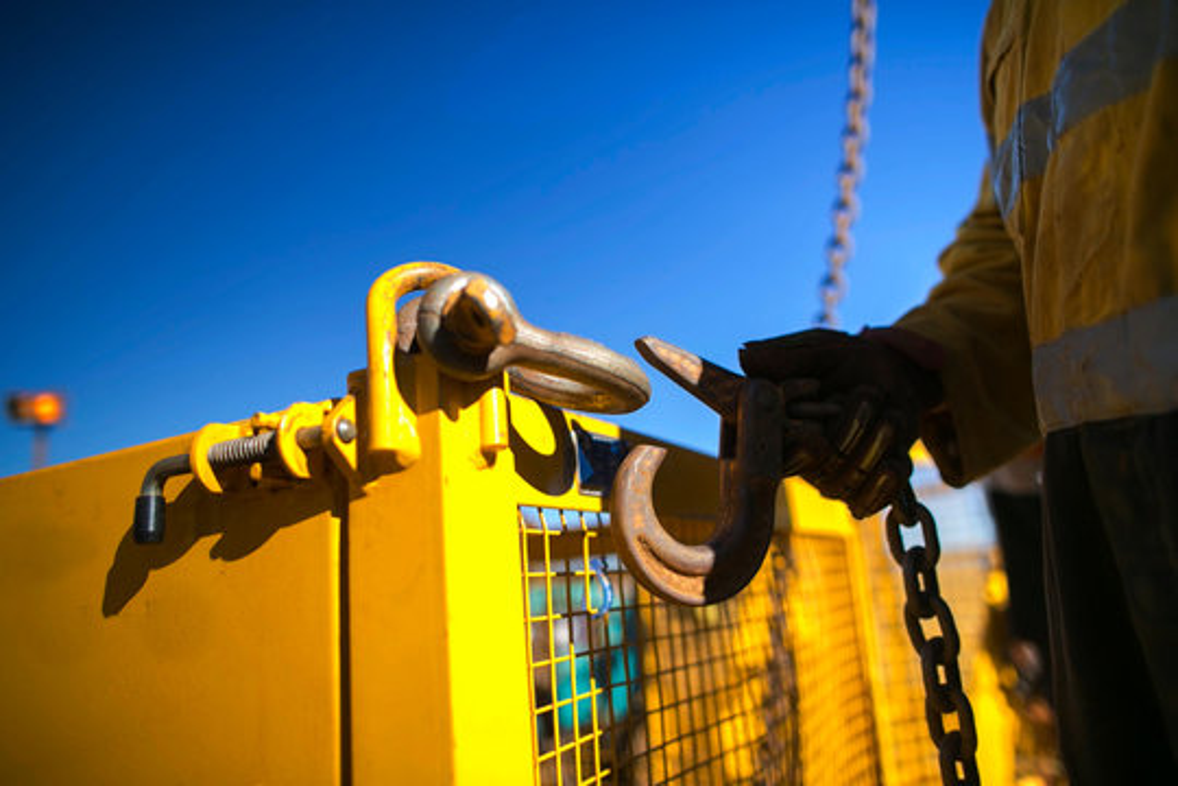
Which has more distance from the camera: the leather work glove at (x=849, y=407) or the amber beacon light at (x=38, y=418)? amber beacon light
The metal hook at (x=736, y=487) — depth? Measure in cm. 46.0
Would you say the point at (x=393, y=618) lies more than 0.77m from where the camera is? no
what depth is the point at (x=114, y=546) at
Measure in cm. 47.0
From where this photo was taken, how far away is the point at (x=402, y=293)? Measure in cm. 40.8
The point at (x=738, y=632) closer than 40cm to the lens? no
